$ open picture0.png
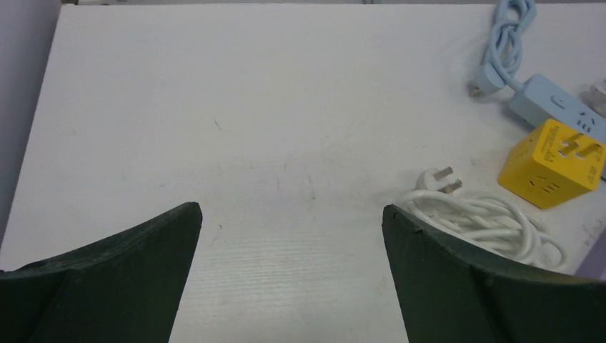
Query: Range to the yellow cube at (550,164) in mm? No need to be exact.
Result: The yellow cube at (550,164) sits about 288 millimetres away.
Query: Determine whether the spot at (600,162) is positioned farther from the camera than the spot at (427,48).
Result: Nope
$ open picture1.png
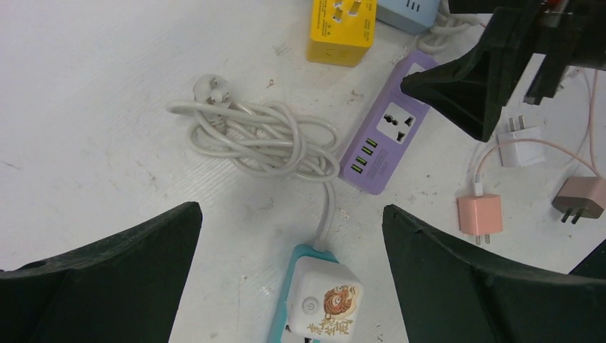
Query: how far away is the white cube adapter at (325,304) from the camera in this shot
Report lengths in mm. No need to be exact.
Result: It's about 260 millimetres away.
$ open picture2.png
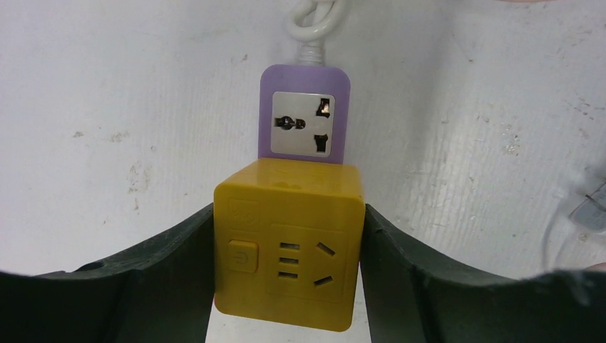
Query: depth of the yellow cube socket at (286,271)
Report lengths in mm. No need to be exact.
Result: Approximately 122 millimetres.
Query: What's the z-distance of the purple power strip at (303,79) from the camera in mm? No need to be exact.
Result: Close to 163 millimetres.
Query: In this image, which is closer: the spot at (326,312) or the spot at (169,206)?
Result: Going with the spot at (326,312).
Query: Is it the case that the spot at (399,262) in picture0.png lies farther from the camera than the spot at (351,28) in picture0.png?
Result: Nope
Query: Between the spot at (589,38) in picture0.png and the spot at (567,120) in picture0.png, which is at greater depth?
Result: The spot at (589,38) in picture0.png sits farther back.
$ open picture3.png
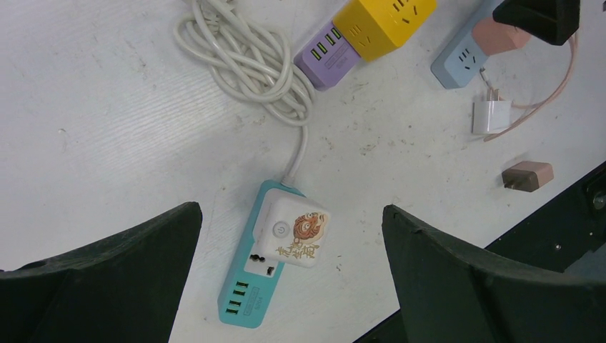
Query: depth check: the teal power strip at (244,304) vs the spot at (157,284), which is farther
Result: It's the teal power strip at (244,304).
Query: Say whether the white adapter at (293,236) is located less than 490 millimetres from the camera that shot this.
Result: Yep
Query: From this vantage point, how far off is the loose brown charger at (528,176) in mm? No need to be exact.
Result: It's 412 millimetres away.
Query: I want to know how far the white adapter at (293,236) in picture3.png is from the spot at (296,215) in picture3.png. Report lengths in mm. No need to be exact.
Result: That's roughly 19 millimetres.
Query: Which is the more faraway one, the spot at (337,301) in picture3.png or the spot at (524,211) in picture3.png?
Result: The spot at (524,211) in picture3.png is deeper.
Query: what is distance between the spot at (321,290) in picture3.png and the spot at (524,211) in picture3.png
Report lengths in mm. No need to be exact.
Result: About 339 millimetres, straight-line.
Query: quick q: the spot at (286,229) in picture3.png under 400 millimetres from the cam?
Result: Yep
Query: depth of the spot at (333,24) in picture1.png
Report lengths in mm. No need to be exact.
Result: 285 millimetres, roughly.
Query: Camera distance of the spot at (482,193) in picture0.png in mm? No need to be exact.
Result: Somewhere near 307 millimetres.
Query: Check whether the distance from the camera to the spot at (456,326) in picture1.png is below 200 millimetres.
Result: Yep
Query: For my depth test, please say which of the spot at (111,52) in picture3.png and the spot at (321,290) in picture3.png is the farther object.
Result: Farther: the spot at (321,290) in picture3.png
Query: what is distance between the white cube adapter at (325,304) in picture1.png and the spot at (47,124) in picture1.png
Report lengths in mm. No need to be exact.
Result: I get 323 millimetres.
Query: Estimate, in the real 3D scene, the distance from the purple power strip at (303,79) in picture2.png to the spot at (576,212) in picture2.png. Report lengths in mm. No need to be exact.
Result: They're about 184 millimetres apart.
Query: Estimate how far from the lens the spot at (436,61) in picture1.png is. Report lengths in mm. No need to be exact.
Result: It's about 329 millimetres away.
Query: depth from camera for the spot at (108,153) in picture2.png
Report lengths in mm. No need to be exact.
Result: Roughly 226 millimetres from the viewpoint.
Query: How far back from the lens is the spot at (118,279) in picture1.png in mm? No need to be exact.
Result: It's 84 millimetres away.
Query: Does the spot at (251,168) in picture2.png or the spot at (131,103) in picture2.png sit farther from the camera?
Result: The spot at (131,103) in picture2.png is the more distant one.
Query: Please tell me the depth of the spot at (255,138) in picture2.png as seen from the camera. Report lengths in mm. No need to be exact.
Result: Maybe 207 millimetres.
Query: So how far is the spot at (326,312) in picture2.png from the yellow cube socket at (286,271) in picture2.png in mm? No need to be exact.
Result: It's about 24 millimetres.
